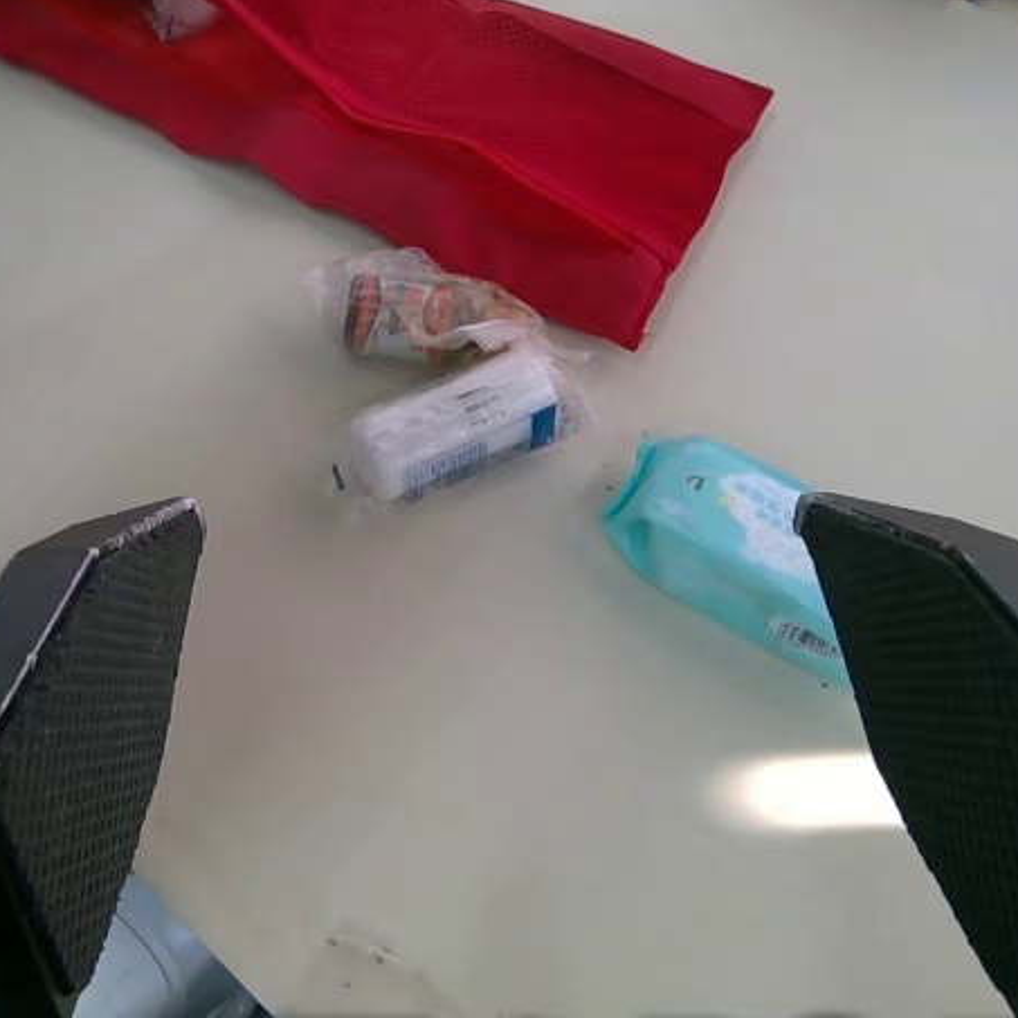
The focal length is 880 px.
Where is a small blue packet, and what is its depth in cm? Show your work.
Location: (702, 522)
Edges: (715, 617), (793, 478)
Span in pixels = sqrt((793 - 715)^2 + (617 - 478)^2) = 159 px
True span: about 5.0 cm
Depth = focal length * true span / span in pixels = 880 * 5.0 / 159 = 27.7 cm
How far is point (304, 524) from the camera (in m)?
0.280
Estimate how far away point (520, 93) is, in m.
0.382
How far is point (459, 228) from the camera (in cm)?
34.1
